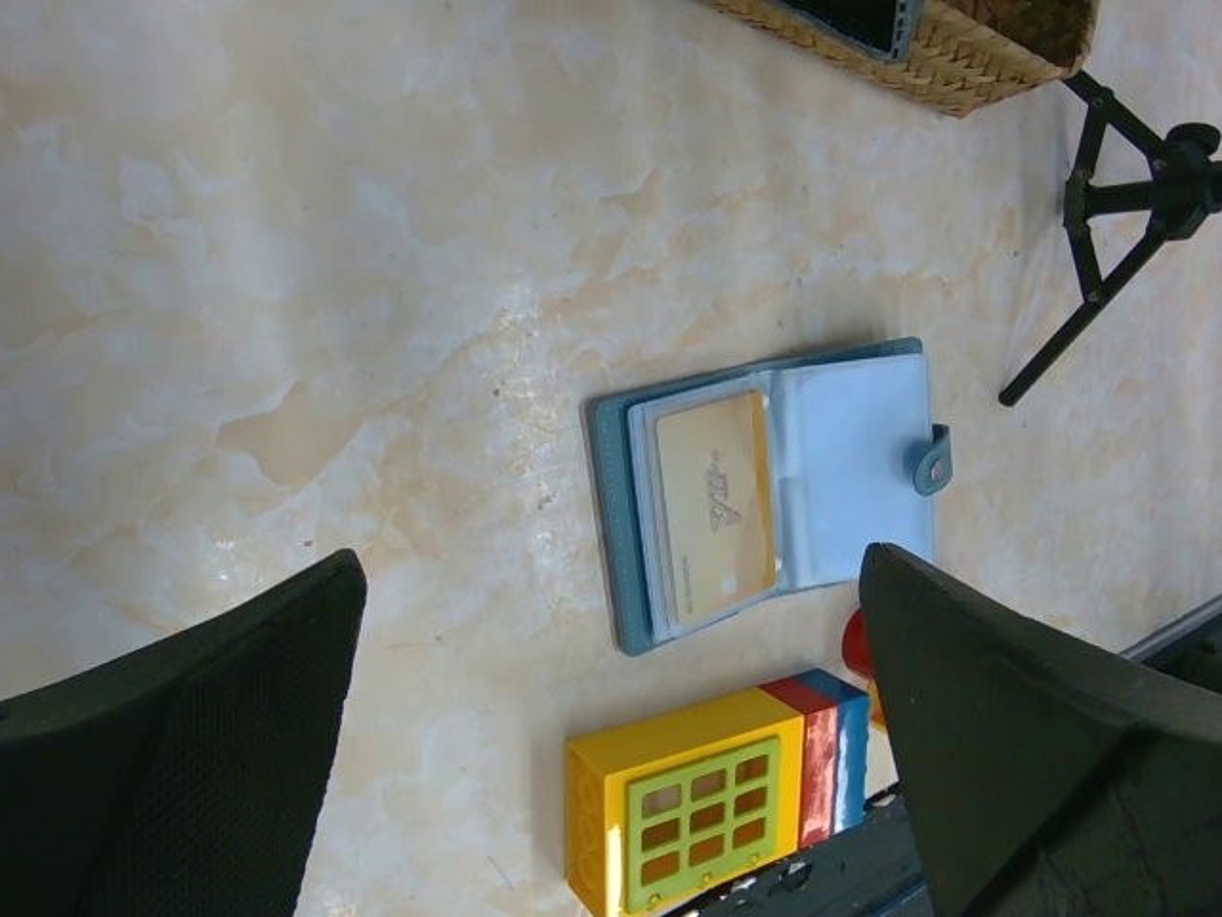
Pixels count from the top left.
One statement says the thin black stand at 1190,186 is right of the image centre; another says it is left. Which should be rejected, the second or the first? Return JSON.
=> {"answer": "the second"}
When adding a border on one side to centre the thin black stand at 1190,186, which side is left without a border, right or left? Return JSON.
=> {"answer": "left"}
